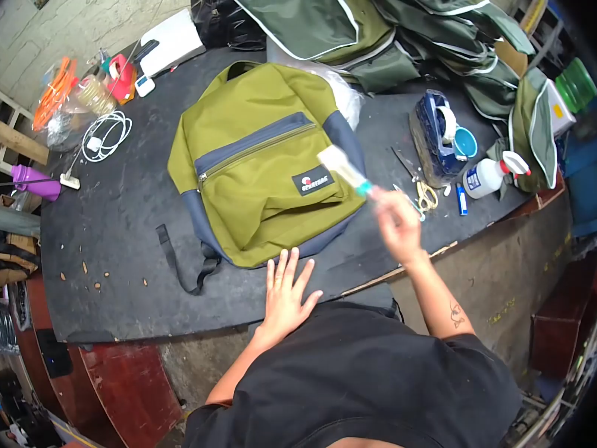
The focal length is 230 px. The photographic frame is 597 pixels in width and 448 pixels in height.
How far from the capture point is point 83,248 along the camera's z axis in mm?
445

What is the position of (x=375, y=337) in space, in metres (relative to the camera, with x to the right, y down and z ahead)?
(0.092, 0.132, 0.236)

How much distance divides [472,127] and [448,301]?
1.751 feet

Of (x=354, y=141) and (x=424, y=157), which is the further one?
(x=424, y=157)

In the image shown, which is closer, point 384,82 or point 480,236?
point 384,82

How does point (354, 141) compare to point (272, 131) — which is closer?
point (272, 131)

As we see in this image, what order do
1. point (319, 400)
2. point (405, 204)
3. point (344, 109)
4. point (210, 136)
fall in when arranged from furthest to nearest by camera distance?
1. point (344, 109)
2. point (210, 136)
3. point (405, 204)
4. point (319, 400)

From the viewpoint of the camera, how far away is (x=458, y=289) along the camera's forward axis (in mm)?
1245

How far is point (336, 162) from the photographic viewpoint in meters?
0.295

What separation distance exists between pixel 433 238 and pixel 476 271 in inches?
47.24

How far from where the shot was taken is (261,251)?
42.0 centimetres

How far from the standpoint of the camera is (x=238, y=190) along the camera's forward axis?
0.366 meters

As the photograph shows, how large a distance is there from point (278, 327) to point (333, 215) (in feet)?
0.739

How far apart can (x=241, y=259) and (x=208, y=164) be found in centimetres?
18.7

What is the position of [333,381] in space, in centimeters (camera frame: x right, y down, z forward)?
(3.9, 16.0, 19.3)

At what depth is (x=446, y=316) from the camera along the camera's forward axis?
0.304m

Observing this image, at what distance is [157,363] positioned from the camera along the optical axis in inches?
40.28

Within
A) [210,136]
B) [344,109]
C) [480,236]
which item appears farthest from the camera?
[480,236]

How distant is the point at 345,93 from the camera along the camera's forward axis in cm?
45.0

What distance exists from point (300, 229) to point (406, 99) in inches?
18.81

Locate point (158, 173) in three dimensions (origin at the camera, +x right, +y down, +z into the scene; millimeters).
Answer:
(-347, -128, 485)

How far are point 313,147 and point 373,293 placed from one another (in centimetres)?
35.6

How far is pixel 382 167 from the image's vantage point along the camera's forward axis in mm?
488
